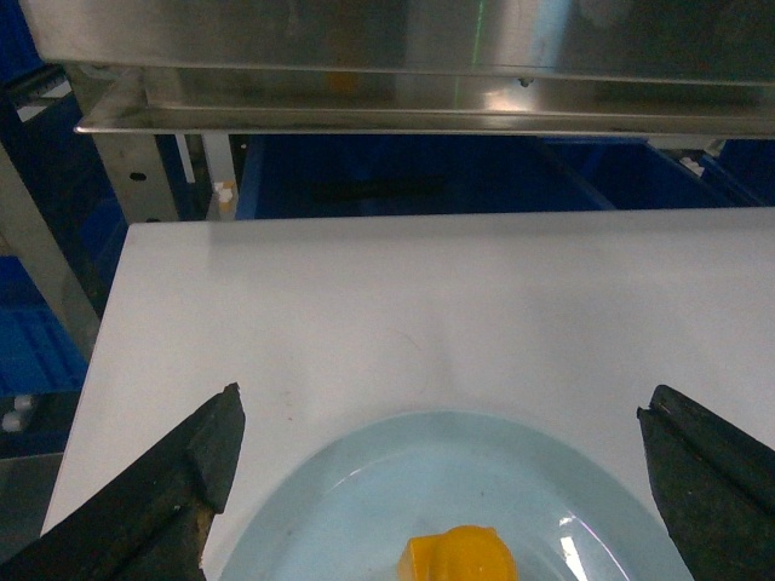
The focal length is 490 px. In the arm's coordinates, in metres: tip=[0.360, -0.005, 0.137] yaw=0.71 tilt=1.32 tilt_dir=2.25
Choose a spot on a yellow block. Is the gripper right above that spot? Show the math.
Yellow block: at (460, 556)
Going straight down, the gripper lands at: (402, 546)
Gap right in the picture ≈ 0.015 m
Gap up in the picture ≈ -0.007 m
Picture right, in the arm's axes = (cos(yaw), sin(yaw)) = (cos(0.71), sin(0.71)) = (0.758, 0.652)
Picture up, in the arm's axes = (-sin(yaw), cos(yaw)) = (-0.652, 0.758)
Move = gap right × picture right + gap up × picture up = 0.015 × (0.758, 0.652) + (-0.007) × (-0.652, 0.758) = (0.016, 0.004) m
Goal = tip + move = (0.360, -0.005) + (0.016, 0.004) = (0.376, -0.001) m
Length of the move = √(0.016² + 0.004²) = 0.016 m
Lined up (within 0.02 m)? 0.016 < 0.02, so yes
